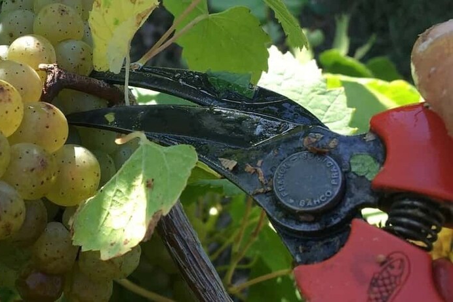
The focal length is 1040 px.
**check: width of the metal spring at (415, 220) < 2.5 cm? (yes/no)**
Yes.

**Estimate the distance that separates the black metal blade at (214, 93) and the metal spring at (415, 220). (Unit: centimeters)**
Roughly 6 cm.

